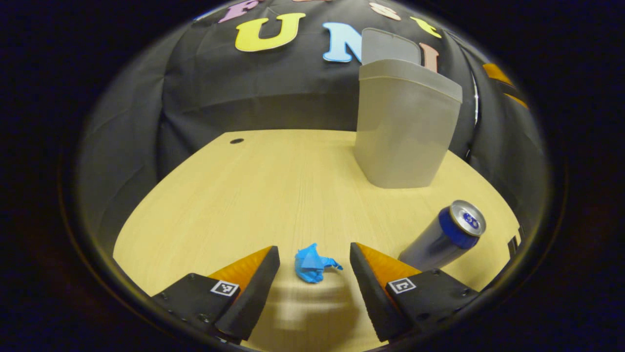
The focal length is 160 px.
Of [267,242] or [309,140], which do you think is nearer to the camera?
[267,242]

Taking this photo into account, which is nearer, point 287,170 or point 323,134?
point 287,170

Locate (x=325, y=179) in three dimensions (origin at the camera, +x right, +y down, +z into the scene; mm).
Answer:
(32, -3, 352)

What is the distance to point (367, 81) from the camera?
0.846 ft

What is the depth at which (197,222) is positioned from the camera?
0.218 metres

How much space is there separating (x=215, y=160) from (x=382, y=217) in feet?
1.630

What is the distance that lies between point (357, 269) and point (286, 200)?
0.202 metres

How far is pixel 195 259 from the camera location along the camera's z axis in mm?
154

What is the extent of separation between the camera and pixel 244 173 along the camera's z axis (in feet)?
1.199

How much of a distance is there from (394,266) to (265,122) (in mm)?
816

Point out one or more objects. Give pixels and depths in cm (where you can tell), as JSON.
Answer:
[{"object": "wooden desktop", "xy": [254, 186], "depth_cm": 32.2}, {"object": "crumpled blue paper", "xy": [311, 262]}, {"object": "grey bin", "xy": [405, 126], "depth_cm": 22.7}]

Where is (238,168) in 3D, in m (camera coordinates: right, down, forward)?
(-0.198, -0.037, 0.392)

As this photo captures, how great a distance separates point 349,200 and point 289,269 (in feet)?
0.590

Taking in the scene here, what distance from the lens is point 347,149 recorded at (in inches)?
20.17

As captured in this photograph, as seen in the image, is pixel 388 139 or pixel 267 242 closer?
pixel 267 242

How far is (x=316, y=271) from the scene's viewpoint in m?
0.136

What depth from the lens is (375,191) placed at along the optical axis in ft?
1.020

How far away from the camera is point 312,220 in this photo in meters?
0.243
